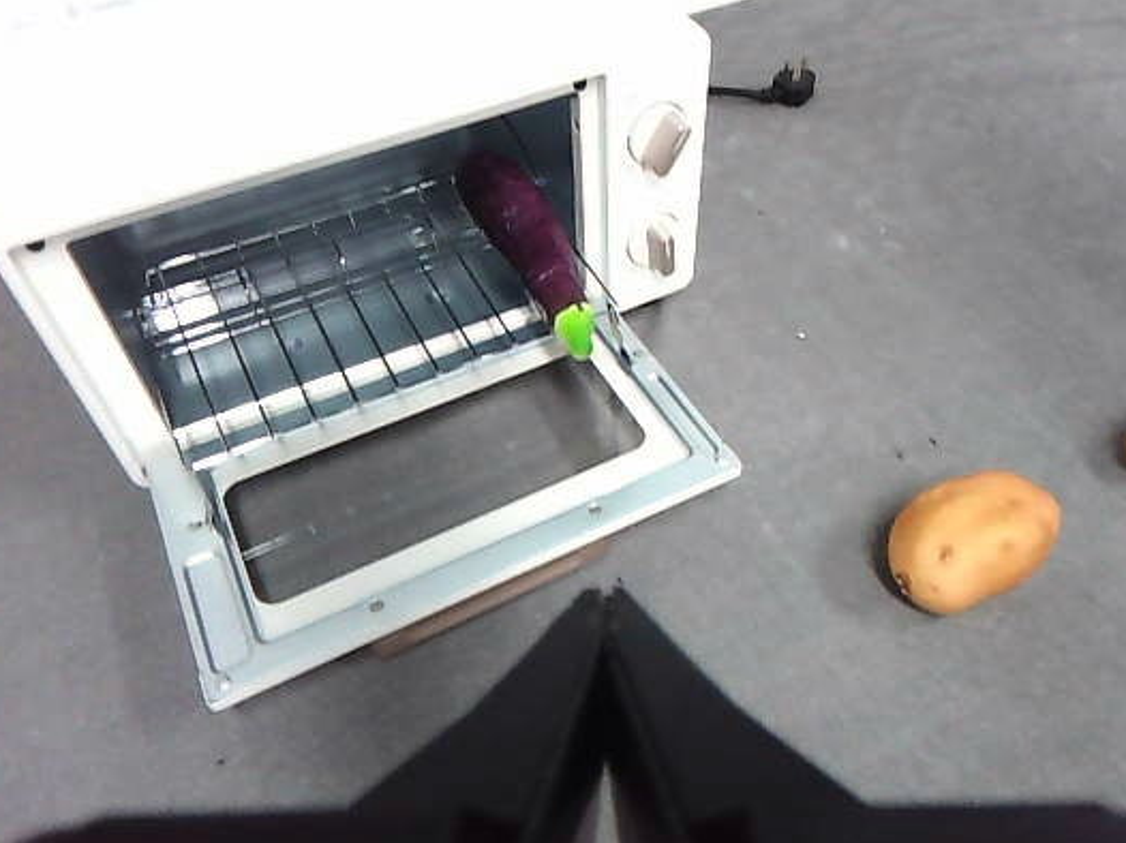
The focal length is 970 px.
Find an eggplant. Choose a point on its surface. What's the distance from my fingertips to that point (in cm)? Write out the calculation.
Where the fingertips would meet: pixel (610, 658), depth ≈ 12.3 cm
Eggplant: pixel (525, 232), depth ≈ 55.0 cm
Ahead = object depth - fingertip depth = 55.0 - 12.3 = 42.7 cm
Right of the fingertips ≈ -4.5 cm
Down from the fingertips ≈ -13.9 cm
Straight-line distance = √(ahead² + right² + down²) = √(42.7² + (-4.5)² + (-13.9)²) = 45.1 cm
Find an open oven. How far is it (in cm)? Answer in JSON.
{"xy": [328, 39], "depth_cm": 51.0}
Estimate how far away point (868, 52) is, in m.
0.882
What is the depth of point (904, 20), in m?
0.914
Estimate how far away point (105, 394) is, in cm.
49.0
